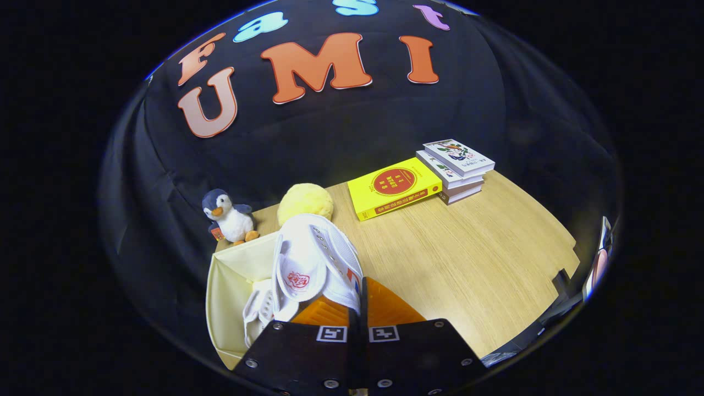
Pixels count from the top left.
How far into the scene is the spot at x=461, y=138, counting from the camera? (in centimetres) ~73.1cm
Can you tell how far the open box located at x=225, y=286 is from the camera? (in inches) ~10.4in
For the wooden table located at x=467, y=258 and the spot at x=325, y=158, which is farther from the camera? The spot at x=325, y=158
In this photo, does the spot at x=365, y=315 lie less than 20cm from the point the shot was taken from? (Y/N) Y
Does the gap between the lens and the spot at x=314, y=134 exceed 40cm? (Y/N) Y
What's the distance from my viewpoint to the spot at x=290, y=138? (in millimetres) ~612mm
